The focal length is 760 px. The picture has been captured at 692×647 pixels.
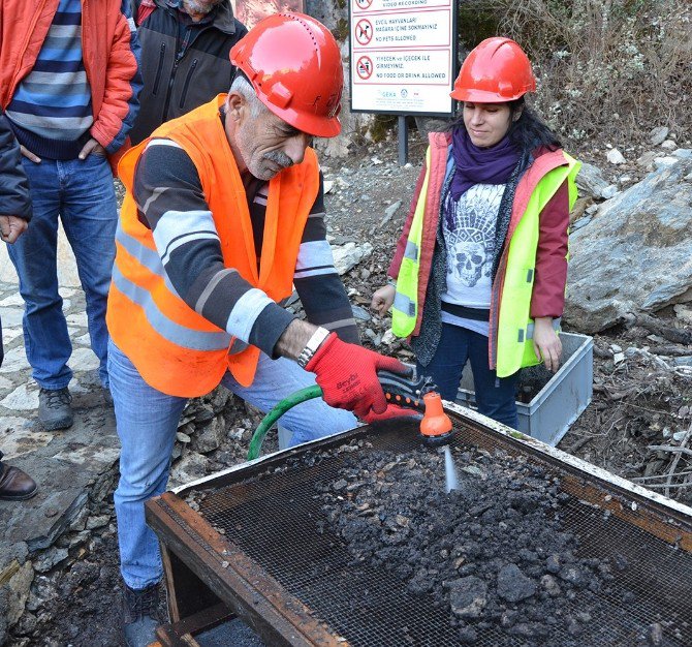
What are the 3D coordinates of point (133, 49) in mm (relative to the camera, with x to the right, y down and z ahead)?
(-1022, -1320, 3637)

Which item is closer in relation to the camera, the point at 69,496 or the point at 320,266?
the point at 320,266

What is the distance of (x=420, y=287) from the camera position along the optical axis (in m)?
3.38

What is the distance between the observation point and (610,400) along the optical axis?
4160mm

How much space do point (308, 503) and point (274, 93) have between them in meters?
1.14

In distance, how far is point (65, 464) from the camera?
3424 millimetres

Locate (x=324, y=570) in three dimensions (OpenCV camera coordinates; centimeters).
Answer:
(-5, 59, 182)

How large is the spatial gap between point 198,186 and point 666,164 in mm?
4421

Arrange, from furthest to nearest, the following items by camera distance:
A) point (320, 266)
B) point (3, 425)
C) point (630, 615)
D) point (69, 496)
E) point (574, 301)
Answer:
1. point (574, 301)
2. point (3, 425)
3. point (69, 496)
4. point (320, 266)
5. point (630, 615)

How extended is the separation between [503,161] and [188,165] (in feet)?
5.09

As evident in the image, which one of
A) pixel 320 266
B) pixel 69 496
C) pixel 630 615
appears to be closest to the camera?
pixel 630 615

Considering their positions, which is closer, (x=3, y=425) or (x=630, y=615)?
(x=630, y=615)

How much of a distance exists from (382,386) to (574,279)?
330 centimetres

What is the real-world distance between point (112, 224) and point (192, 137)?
5.23ft

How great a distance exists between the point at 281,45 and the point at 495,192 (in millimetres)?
1404

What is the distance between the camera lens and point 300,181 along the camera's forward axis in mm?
2451

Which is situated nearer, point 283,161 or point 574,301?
point 283,161

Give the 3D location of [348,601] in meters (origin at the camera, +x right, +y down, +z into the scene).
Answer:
(0.01, 0.63, 1.71)

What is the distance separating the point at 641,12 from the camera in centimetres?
758

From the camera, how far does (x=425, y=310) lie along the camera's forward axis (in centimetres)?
344

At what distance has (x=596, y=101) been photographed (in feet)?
24.0

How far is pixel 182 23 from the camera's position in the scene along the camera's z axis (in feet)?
12.7

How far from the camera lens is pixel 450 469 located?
83.1 inches
